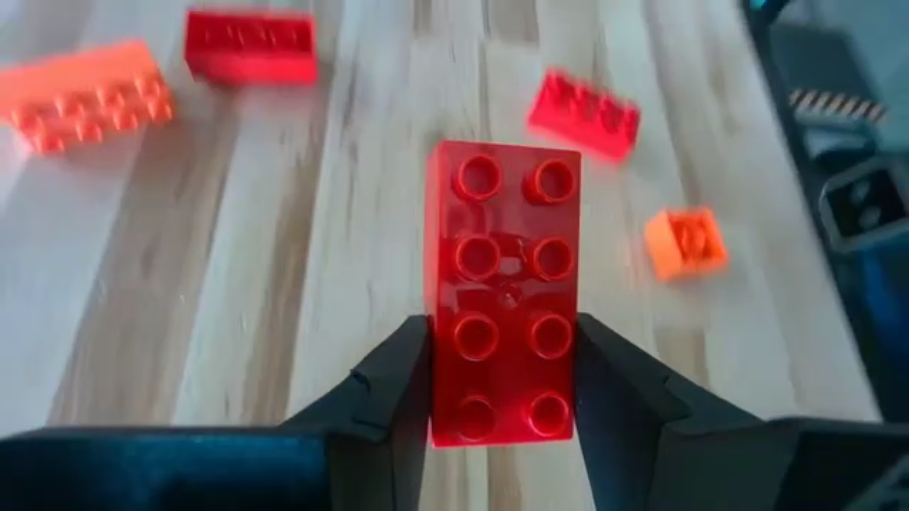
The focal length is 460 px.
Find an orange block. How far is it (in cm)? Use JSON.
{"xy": [683, 236], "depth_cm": 24.3}
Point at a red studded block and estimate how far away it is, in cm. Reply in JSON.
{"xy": [247, 47], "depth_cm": 23.4}
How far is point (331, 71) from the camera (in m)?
0.26
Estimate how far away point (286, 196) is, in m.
0.22
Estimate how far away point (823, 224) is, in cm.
28.8
